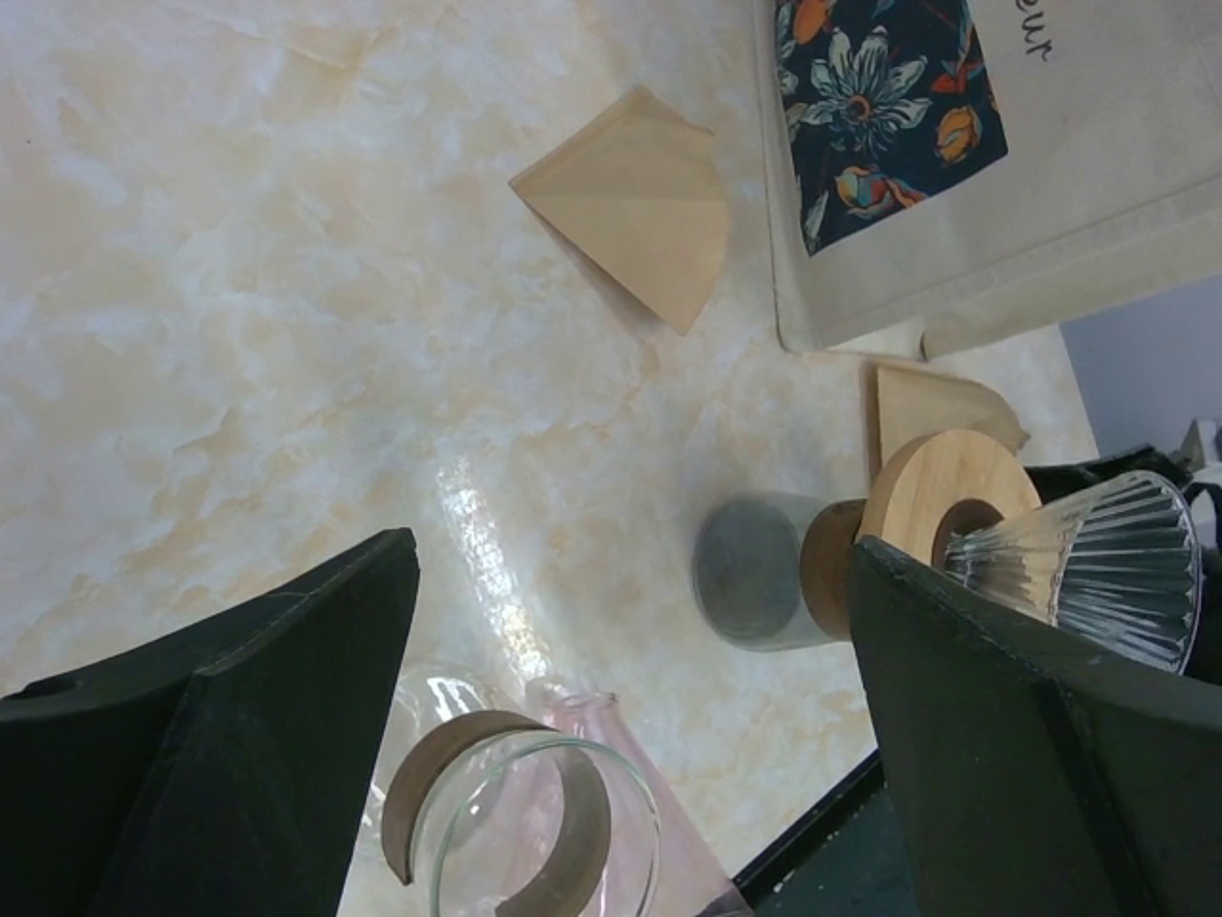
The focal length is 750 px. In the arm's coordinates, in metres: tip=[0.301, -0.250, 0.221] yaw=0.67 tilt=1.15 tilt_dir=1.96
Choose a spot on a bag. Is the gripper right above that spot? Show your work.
Bag: at (1007, 161)
Going straight down, the gripper lands at: (378, 584)
Error right in the picture ≈ 0.239 m
Error up in the picture ≈ 0.195 m
Picture right, in the arm's axes = (cos(yaw), sin(yaw)) = (cos(0.67), sin(0.67)) = (0.784, 0.621)
Picture up, in the arm's axes = (-sin(yaw), cos(yaw)) = (-0.621, 0.784)
Move = error right × picture right + error up × picture up = 0.239 × (0.784, 0.621) + 0.195 × (-0.621, 0.784) = (0.066, 0.301) m
Target = tip + move = (0.301, -0.250) + (0.066, 0.301) = (0.367, 0.051) m
Length of the move = √(0.066² + 0.301²) = 0.308 m
Lined up (within 0.02 m)? 0.308 ≥ 0.02, so no
